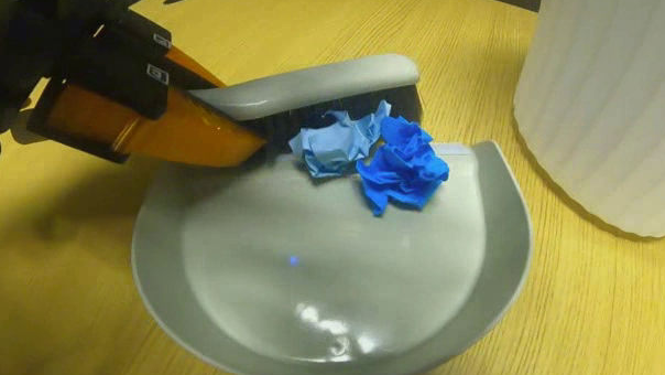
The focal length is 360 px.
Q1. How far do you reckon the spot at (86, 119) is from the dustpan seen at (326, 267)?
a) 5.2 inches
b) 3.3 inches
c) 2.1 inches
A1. a

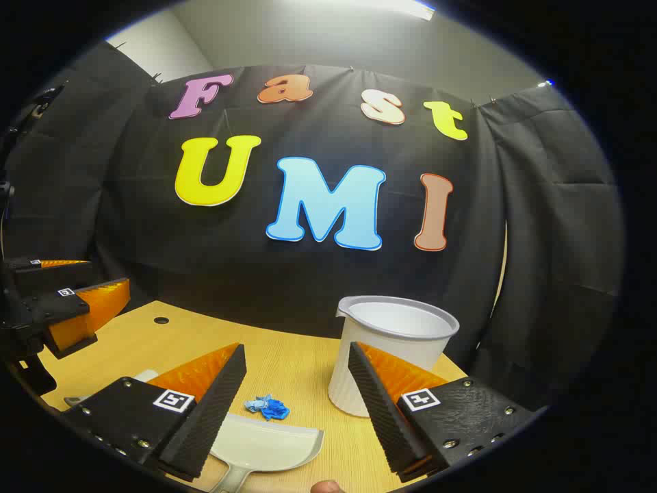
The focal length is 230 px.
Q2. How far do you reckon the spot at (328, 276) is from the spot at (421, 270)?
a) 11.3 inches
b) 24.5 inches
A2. a

